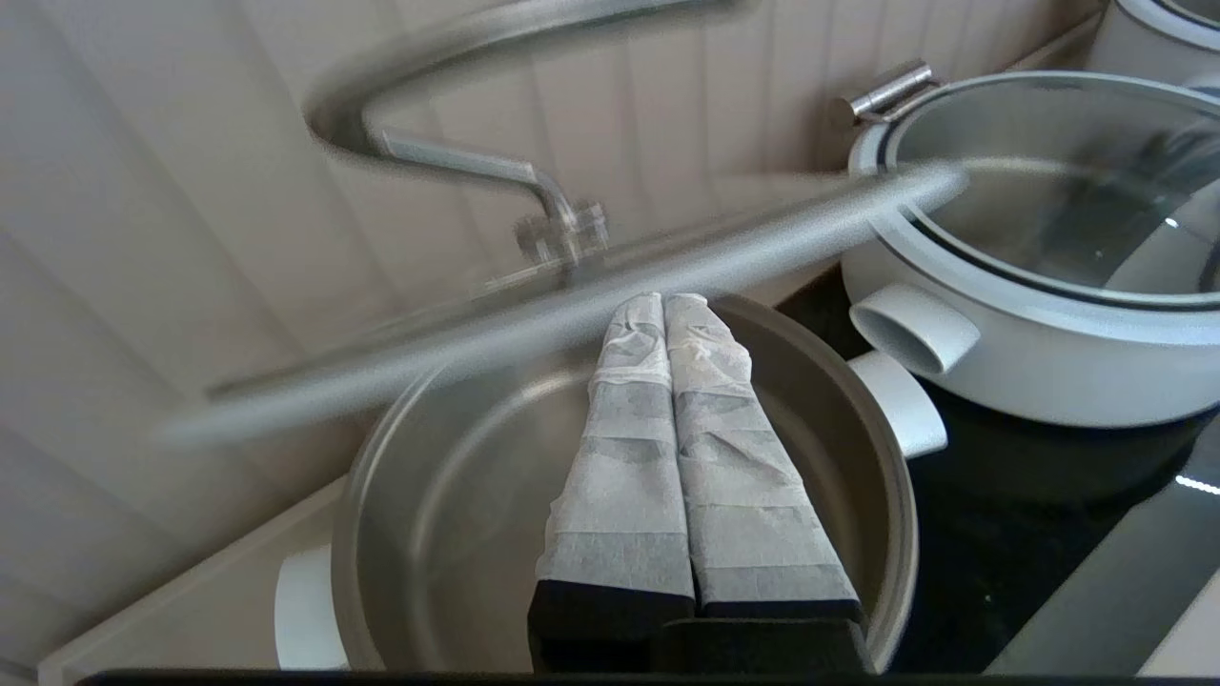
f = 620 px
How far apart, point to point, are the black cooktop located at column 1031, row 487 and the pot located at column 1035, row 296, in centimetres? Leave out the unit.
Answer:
14.0
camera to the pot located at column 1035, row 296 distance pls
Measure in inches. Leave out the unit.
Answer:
15.1
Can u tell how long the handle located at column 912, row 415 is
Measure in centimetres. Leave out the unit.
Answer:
7.0
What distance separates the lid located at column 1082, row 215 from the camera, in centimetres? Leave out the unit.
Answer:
55.3
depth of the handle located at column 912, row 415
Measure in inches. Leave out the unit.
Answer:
14.7
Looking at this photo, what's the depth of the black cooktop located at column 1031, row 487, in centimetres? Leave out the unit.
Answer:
42.9
